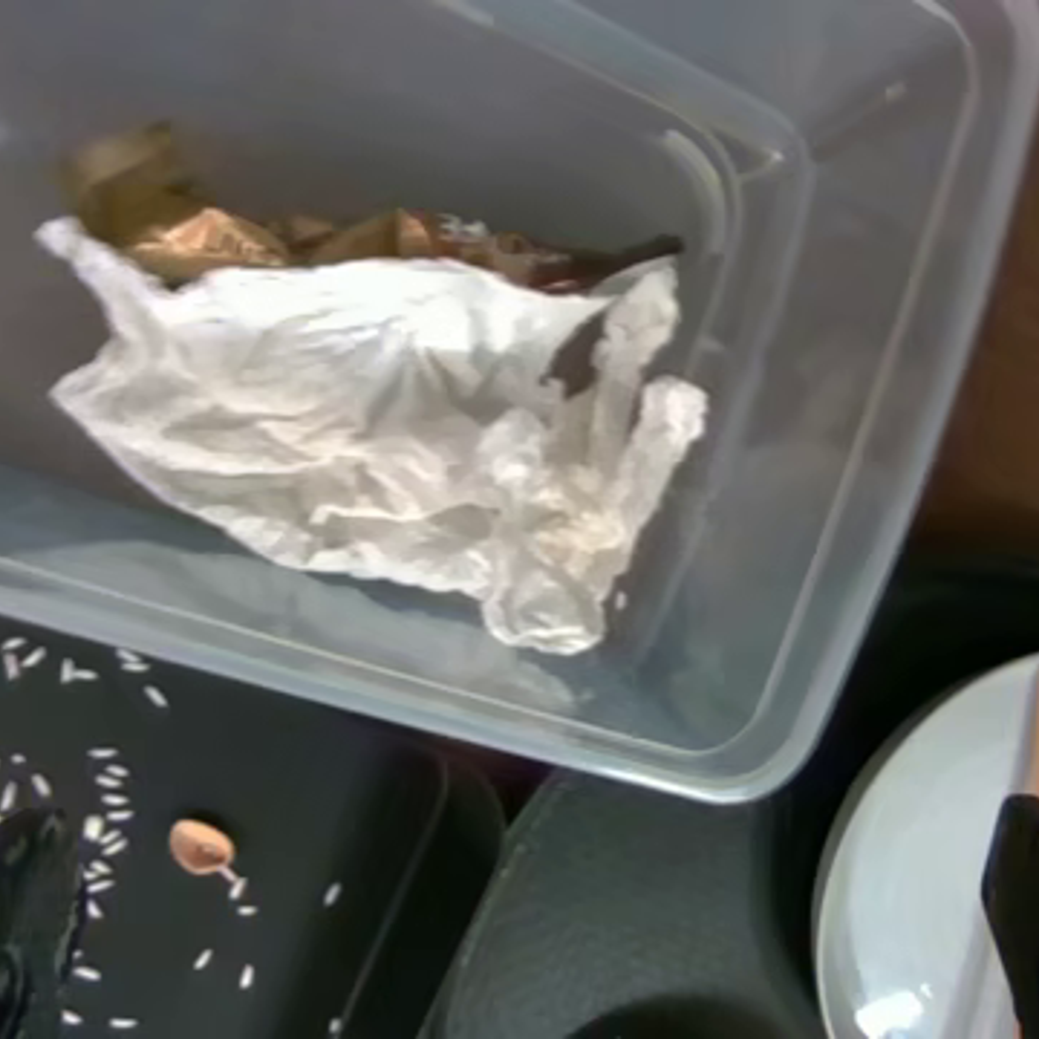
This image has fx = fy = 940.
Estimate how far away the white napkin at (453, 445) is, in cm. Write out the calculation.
Physical size: about 15.9 cm
Edges: (75, 419), (680, 461)
Size in pixels = sqrt((680 - 75)^2 + (461 - 419)^2) = 606 px
Depth = focal length * physical size / size in pixels = 940 * 15.9 / 606 = 24.7 cm
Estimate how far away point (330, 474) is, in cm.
24.7
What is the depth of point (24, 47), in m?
0.244
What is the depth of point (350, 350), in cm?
23.9
